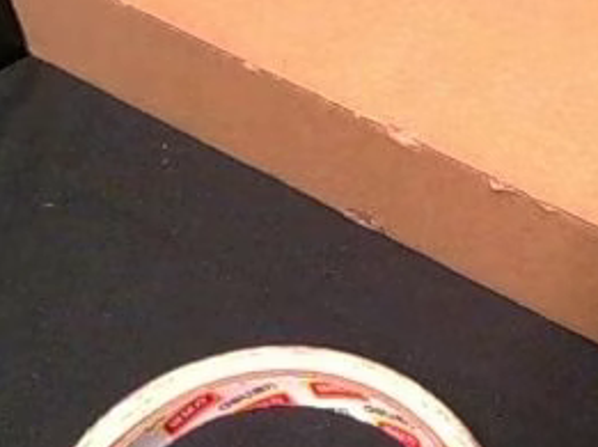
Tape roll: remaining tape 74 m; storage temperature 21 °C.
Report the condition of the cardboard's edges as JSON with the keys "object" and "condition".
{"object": "cardboard box", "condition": "scuffed"}

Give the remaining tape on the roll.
The roll has 74 m of tape remaining.

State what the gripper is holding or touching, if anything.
No gripper fingers are visible in the photo, and nothing can be seen being held or touched.

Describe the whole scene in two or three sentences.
A brown cardboard box with scuffed edges runs across the upper part of the view, resting on a dark surface. At the bottom, a pale roll of tape with red and dark printing on its inner ring is partly visible, cut off by the edge of the photo.

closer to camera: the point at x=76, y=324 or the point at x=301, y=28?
point at x=76, y=324

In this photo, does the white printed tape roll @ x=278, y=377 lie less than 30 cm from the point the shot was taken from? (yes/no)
Yes.

